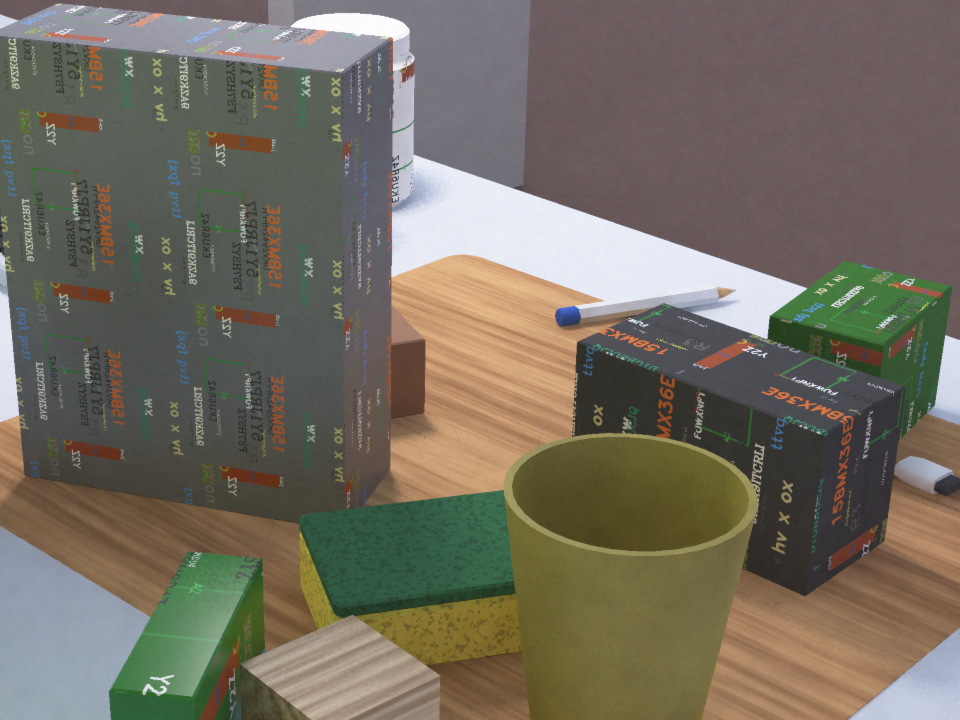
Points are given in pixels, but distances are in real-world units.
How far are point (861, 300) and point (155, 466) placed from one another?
0.346 meters

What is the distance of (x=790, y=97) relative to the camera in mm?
3973

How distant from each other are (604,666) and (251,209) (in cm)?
24.9

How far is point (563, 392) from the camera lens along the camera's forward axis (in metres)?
0.911

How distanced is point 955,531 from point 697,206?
253.0 centimetres

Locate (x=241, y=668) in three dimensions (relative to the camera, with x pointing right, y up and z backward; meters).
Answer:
(-0.081, -0.104, -0.598)

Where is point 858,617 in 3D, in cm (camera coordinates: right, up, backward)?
(15.5, -10.5, -72.4)

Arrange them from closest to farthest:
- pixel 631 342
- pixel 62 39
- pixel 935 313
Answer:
pixel 62 39
pixel 631 342
pixel 935 313

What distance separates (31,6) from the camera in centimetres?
455.9

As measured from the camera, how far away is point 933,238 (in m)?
3.164

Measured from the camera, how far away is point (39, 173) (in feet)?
2.450

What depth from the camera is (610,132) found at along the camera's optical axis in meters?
3.695

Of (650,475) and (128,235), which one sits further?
(128,235)

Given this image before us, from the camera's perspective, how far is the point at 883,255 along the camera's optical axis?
307.9cm

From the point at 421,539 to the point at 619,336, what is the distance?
0.145 meters

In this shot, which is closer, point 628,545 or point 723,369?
point 628,545

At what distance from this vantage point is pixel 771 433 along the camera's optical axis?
0.723 m

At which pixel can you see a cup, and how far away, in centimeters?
(623,602), 58.2 centimeters

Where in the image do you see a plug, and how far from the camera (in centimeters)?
[927, 476], 81.9 centimeters
